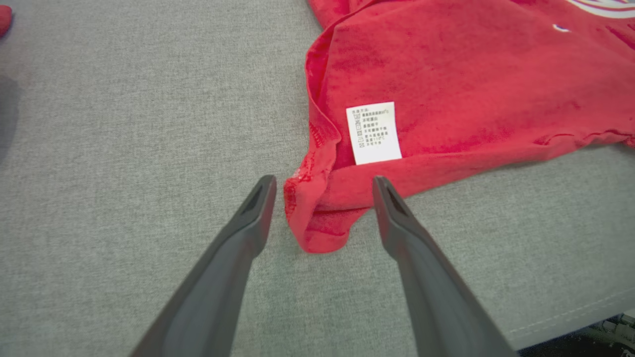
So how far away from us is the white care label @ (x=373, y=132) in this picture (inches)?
Approx. 5.2 inches
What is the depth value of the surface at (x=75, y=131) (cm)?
Approx. 15.0 centimeters
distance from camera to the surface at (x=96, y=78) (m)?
Approx. 0.166 meters
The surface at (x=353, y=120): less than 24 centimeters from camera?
Yes
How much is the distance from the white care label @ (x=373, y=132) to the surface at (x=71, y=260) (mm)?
Approx. 180 millimeters
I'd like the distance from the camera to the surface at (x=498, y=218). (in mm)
Approx. 147 millimeters
